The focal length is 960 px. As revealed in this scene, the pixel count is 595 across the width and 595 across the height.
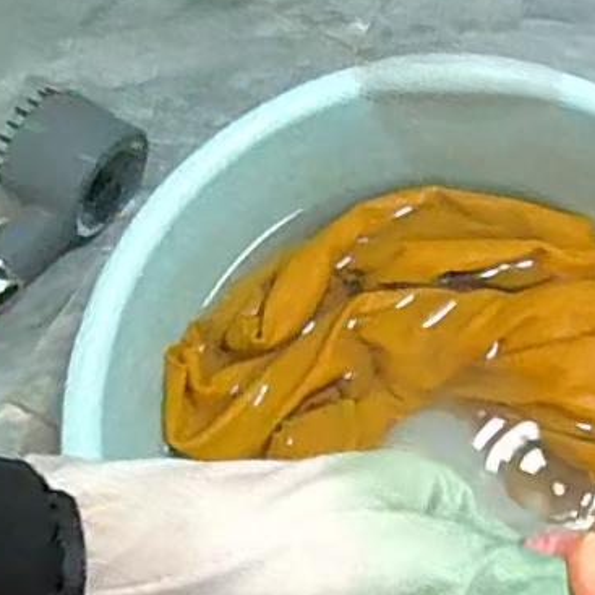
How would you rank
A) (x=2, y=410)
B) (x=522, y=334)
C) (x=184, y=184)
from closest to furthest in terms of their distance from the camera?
(x=184, y=184), (x=522, y=334), (x=2, y=410)

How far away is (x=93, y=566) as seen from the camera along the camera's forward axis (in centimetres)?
26.6

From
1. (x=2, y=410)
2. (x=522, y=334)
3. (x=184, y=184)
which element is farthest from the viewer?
(x=2, y=410)

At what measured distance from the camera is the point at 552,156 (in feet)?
1.63

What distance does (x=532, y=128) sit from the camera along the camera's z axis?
0.49 m

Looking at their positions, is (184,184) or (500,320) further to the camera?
(500,320)

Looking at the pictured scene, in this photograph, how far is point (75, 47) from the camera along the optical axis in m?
0.64

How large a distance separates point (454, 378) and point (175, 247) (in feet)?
0.53

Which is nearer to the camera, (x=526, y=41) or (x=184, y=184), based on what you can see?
(x=184, y=184)

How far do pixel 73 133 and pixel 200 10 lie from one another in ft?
0.49

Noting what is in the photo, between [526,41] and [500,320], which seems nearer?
[500,320]

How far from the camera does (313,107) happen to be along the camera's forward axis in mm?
458

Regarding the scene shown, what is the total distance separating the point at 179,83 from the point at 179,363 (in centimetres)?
21.7

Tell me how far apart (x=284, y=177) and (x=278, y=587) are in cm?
24.1

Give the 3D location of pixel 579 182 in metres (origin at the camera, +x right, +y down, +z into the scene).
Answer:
(0.153, -0.062, 0.503)

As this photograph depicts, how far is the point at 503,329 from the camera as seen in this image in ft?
1.63

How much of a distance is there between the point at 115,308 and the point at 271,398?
101 millimetres

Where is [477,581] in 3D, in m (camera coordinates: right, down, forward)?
(0.056, 0.089, 0.298)

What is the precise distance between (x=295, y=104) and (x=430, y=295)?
0.421 ft

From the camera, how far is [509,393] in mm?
498

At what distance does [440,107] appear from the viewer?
476 millimetres

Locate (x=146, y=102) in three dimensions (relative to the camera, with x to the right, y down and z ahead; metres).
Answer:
(-0.096, -0.125, 0.624)

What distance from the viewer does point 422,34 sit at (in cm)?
63.1
